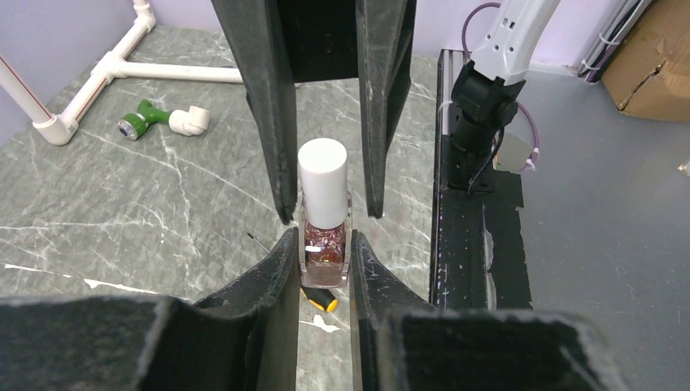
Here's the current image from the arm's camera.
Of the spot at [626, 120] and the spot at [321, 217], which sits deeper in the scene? Between the spot at [626, 120] and the spot at [321, 217], the one lying at greater depth is the spot at [626, 120].
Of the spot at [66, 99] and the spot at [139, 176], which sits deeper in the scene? Between the spot at [66, 99] and the spot at [139, 176], the one lying at greater depth is the spot at [66, 99].
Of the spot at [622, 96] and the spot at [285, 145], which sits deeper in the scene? Between the spot at [622, 96] and the spot at [285, 145], the one lying at greater depth is the spot at [622, 96].
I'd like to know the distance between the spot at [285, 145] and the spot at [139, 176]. distance from the spot at [285, 145] to the spot at [139, 176] is roughly 52.4 cm
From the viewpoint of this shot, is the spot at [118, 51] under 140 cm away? yes
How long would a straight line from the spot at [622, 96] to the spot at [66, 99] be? Taking depth into account, the spot at [622, 96] and the spot at [66, 99] are 103.6 cm apart.
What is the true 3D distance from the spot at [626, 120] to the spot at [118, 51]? From the spot at [626, 120] to the spot at [118, 51] it is 98.6 cm.
